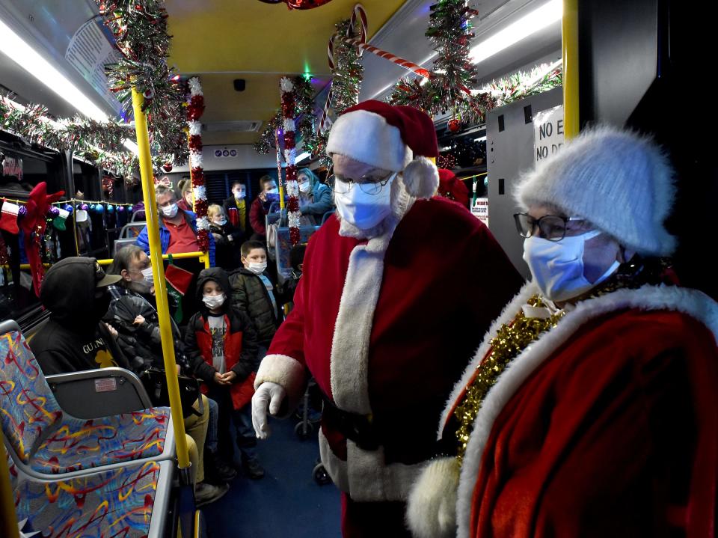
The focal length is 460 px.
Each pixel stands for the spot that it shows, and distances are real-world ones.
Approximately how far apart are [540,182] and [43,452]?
2.31 metres

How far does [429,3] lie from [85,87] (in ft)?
11.1

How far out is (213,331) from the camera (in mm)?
3105

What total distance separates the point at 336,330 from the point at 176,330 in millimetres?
2062

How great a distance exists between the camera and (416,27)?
318 centimetres

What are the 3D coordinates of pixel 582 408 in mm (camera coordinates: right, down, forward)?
(351, 220, 723)

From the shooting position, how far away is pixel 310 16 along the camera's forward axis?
8.99 feet

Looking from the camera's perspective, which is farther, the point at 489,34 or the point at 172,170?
the point at 172,170

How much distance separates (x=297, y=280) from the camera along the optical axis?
393cm

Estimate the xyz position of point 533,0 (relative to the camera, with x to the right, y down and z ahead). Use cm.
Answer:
(115, -177, 303)

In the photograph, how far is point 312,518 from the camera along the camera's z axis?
2.64 m

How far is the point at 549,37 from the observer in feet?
11.7

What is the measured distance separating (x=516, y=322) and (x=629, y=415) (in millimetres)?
380

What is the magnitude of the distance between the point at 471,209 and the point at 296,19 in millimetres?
2602

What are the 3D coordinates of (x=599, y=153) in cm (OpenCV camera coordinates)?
(45, -22, 86)

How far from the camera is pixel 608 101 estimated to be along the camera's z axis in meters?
1.08

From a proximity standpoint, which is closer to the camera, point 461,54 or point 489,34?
point 461,54

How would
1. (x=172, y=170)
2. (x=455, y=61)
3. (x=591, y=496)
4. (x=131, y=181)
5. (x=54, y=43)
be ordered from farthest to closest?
(x=172, y=170) > (x=131, y=181) > (x=54, y=43) > (x=455, y=61) > (x=591, y=496)

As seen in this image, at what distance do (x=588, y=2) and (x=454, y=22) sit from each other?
4.71 ft

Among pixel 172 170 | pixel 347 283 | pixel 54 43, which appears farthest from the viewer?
pixel 172 170

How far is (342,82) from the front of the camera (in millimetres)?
3613

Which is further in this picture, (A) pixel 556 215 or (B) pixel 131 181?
(B) pixel 131 181

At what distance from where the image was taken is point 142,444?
6.98ft
